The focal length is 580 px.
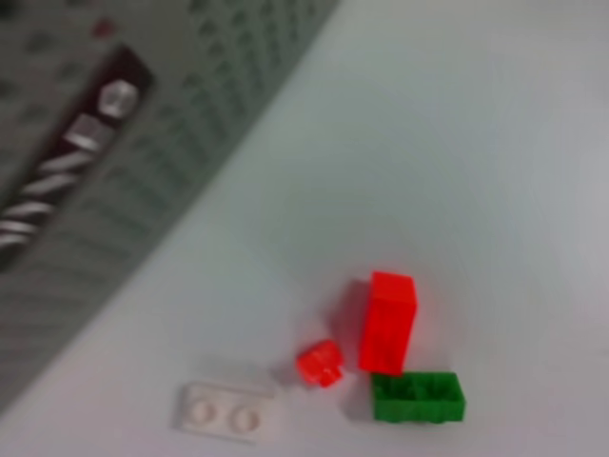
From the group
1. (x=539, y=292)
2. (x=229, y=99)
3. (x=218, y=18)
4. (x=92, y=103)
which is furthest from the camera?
(x=539, y=292)

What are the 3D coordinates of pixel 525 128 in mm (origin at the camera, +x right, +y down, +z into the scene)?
(88, -40, 225)

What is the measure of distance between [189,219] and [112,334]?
0.05m

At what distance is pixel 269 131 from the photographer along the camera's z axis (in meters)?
0.23

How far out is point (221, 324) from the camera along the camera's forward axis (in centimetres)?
21.8

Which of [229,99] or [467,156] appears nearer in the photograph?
[229,99]

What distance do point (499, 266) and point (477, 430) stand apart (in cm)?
6.1

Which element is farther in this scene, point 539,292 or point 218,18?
point 539,292

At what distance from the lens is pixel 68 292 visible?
0.18 meters

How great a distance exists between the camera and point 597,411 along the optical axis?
0.21 meters

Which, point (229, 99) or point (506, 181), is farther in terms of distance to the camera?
point (506, 181)

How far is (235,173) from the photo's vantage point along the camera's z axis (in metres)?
0.23

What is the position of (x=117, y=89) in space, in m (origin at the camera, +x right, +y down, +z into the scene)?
(-0.038, -0.030, 0.123)

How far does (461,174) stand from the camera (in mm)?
224

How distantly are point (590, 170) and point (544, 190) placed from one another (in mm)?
19

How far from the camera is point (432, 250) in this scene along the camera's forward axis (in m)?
0.22

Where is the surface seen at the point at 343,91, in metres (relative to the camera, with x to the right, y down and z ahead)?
(0.018, -0.055, 0.229)

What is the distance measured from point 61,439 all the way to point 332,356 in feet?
0.34

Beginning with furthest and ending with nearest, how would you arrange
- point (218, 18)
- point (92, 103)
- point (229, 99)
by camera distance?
1. point (229, 99)
2. point (218, 18)
3. point (92, 103)

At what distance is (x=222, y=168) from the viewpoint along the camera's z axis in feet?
0.74

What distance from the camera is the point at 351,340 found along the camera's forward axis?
0.711 feet

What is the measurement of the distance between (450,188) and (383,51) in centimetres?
6.0

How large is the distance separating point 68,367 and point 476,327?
15.2 centimetres
